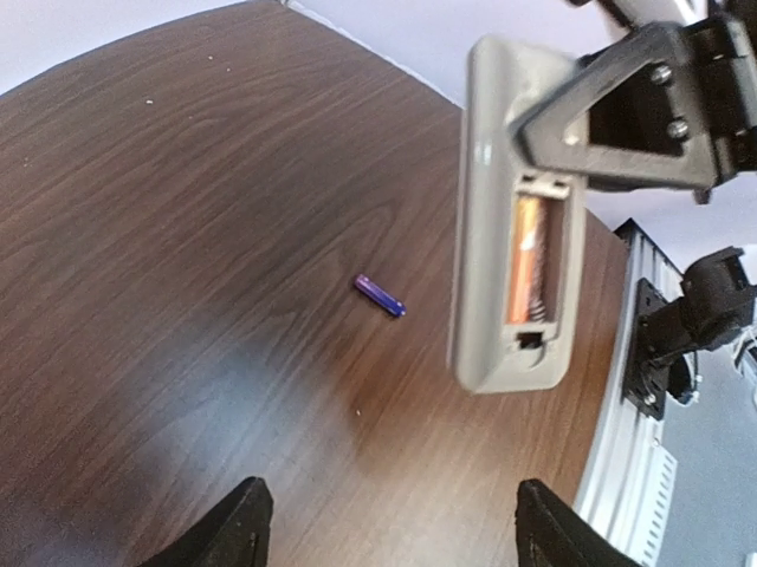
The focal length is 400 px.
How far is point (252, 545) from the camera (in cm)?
8.0
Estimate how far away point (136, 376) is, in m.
0.211
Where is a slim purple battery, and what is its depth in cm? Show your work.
Position in the image: (395, 307)
Endpoints: (356, 279), (404, 314)
Size in pixels = sqrt((404 - 356)**2 + (314 - 279)**2) = 59 px
True size ~ 4.4 cm
Distance from the camera = focal length * true size / size in pixels = 400 * 4.4 / 59 = 29.8 cm
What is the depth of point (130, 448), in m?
0.190
